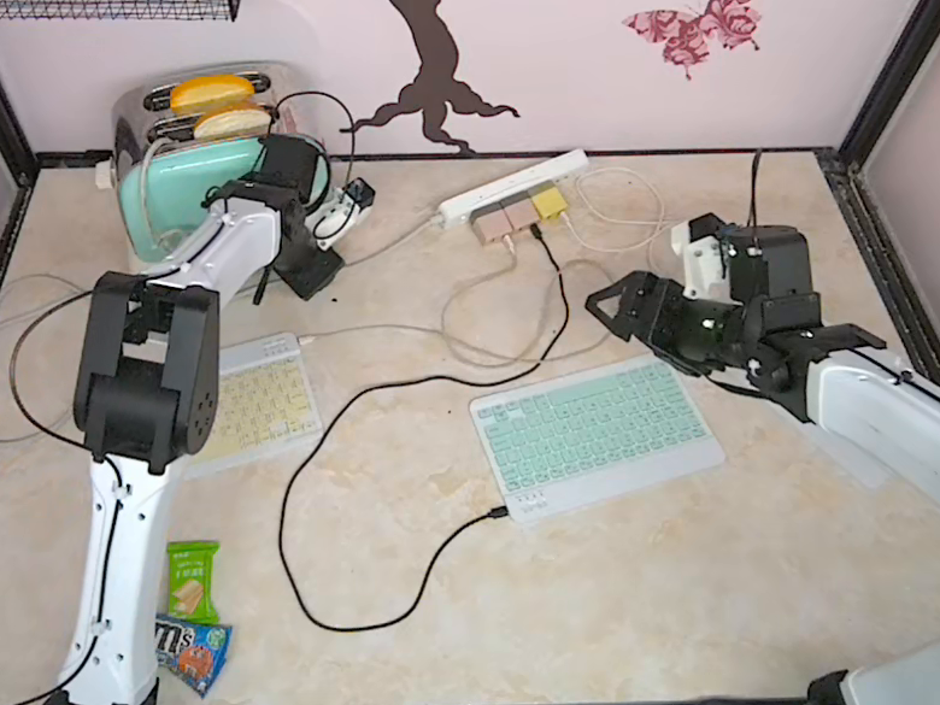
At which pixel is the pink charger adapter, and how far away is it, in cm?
(495, 227), 113.1 cm
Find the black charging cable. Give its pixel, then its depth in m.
(547, 251), 1.130 m
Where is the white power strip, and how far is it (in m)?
(454, 213), 1.130 m
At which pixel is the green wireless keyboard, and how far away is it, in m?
(554, 445), 0.954 m
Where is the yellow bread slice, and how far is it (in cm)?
(205, 93), 103.2 cm
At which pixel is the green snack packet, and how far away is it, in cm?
(193, 570), 86.0 cm
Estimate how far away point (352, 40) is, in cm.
113.3
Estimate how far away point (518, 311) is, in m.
1.07
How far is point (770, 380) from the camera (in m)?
0.67
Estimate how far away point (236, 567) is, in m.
0.88
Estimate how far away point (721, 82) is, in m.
1.18
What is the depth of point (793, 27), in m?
1.13
